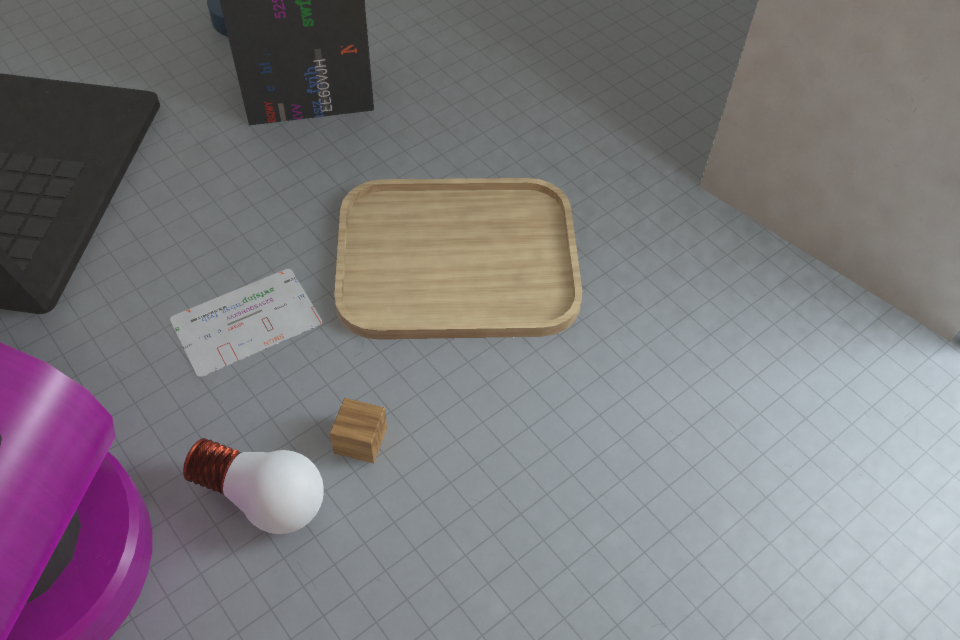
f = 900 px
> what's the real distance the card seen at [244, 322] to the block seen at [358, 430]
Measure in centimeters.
approx. 12.7 cm
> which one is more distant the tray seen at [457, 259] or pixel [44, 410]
the tray seen at [457, 259]
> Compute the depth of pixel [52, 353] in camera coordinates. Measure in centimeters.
approx. 57.4 cm
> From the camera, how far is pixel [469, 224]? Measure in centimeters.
approx. 64.4 cm
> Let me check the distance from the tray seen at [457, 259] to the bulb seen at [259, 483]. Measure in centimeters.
approx. 22.0 cm
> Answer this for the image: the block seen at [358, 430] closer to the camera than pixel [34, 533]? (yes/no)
no
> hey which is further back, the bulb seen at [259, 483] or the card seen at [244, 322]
the card
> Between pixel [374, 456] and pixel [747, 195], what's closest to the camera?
pixel [374, 456]
